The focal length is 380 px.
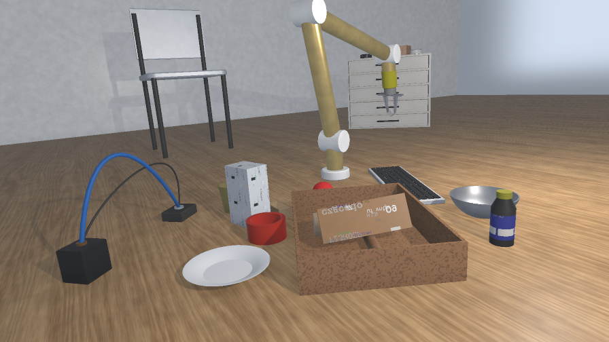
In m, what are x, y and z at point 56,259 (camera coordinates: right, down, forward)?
(-0.578, 0.207, 0.878)

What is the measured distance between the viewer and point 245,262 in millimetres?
794

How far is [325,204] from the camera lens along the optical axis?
1.042m

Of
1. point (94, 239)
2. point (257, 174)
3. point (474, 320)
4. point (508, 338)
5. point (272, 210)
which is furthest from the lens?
point (272, 210)

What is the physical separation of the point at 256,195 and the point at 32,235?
64.5 cm

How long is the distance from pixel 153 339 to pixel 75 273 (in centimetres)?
29.2

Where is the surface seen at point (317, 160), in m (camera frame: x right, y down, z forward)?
(0.059, -0.049, 1.770)

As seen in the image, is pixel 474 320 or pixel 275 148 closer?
pixel 474 320

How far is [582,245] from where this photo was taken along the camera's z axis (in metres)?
0.776

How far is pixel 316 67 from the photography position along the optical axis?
1.265 meters

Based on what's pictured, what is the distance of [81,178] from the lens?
1.728m

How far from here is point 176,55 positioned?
2.389m

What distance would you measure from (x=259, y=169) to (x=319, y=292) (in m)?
0.399

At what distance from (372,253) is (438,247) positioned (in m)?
0.116

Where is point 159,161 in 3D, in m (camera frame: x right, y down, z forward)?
(-0.775, -0.053, 2.015)

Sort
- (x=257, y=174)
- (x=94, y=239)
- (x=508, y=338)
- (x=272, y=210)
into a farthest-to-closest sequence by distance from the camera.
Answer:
(x=272, y=210) → (x=257, y=174) → (x=94, y=239) → (x=508, y=338)

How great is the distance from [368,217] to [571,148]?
135.9 cm

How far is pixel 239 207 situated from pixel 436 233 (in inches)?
19.44

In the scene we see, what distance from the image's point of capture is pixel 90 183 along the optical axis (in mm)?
775

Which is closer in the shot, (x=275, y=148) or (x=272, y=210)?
(x=272, y=210)

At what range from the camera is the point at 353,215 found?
0.807m

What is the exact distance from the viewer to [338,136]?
1.354 m
